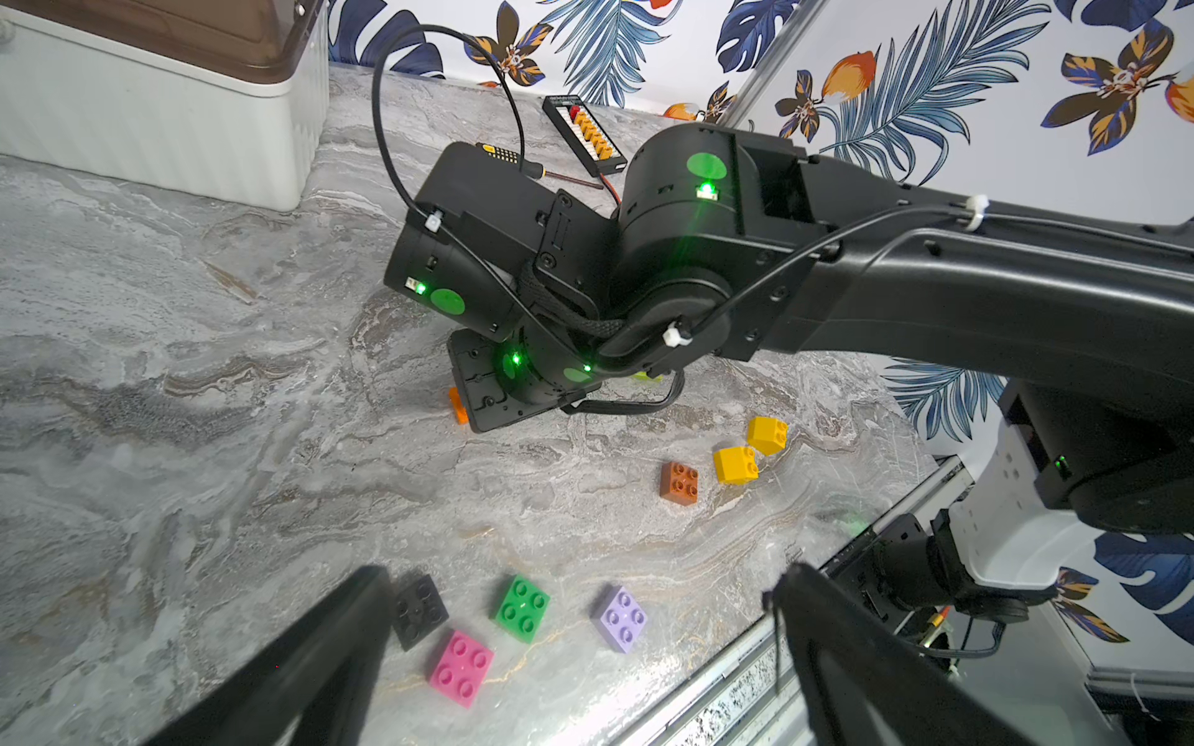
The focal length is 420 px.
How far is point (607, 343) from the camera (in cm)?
18.7
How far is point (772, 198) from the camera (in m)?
0.189
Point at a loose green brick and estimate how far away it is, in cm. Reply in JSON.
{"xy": [523, 607], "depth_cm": 31.1}
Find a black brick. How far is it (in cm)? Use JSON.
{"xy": [420, 611], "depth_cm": 28.4}
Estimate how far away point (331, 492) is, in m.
0.309
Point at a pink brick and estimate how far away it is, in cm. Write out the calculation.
Position in the image: (460, 667)
Edges: (439, 658), (484, 680)
Apparent size = √((484 − 439)² + (680 − 658)²) = 50 px
True size ≈ 3.3 cm
Depth = focal length × true size ÷ apparent size = 420 × 3.3 ÷ 50 = 27.7 cm
